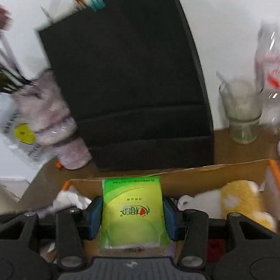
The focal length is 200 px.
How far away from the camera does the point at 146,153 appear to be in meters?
0.39

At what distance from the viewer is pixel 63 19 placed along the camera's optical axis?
277 mm

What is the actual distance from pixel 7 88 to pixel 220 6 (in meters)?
0.45

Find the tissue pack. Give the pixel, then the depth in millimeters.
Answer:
(131, 213), 120 millimeters

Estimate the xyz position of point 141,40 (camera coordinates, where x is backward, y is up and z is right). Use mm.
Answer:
(-266, 140, 3)

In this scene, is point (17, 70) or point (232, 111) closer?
point (17, 70)

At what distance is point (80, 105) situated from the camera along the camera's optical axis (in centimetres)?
36.4

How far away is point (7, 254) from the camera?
0.05m

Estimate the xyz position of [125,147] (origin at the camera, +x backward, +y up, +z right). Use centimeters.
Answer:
(-39.7, -1.4, -2.9)

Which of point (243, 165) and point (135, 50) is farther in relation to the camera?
point (135, 50)

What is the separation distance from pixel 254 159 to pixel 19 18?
586 millimetres

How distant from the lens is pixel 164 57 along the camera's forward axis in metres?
0.27

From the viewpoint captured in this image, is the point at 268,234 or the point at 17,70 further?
the point at 17,70

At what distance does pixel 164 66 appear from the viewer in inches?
10.97

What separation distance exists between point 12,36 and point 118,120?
1.157 ft

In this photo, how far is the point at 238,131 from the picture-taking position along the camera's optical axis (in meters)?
0.37

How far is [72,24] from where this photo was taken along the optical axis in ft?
0.92

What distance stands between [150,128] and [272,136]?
256 mm
